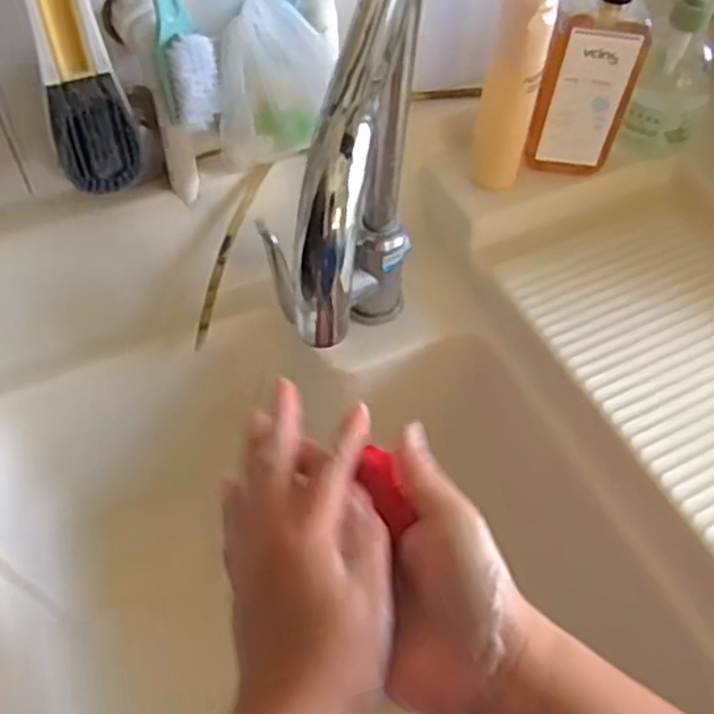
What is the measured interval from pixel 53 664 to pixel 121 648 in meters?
0.05

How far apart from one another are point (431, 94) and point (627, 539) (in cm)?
39.4

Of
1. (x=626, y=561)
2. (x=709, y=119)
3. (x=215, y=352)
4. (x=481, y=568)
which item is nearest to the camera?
(x=481, y=568)

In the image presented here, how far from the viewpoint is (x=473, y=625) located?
12.84 inches

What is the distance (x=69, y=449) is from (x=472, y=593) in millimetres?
389

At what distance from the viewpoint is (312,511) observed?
1.140 feet

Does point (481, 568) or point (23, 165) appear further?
point (23, 165)

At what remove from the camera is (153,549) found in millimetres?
633

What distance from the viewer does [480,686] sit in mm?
324

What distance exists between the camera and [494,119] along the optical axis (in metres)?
0.58

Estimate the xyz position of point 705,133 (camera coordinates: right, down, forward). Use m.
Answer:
(0.343, -0.220, 0.739)

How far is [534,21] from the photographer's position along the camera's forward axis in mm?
508

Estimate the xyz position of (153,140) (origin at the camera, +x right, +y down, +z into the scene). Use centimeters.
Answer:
(-14.1, -15.1, 54.3)

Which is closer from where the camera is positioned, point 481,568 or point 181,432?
point 481,568

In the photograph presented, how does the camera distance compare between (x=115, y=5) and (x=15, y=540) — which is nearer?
(x=115, y=5)

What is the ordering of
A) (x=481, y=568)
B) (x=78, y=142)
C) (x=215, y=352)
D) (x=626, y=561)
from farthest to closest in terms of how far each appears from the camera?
1. (x=215, y=352)
2. (x=626, y=561)
3. (x=78, y=142)
4. (x=481, y=568)

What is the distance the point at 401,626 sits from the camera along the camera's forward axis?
346mm

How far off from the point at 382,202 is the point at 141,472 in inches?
11.16

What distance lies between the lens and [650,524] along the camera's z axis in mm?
525

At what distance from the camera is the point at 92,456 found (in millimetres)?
617

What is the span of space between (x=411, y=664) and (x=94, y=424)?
363mm

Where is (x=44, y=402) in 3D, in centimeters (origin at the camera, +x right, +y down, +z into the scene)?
(-23.1, 3.3, 59.9)

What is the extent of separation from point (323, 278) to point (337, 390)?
0.33 m
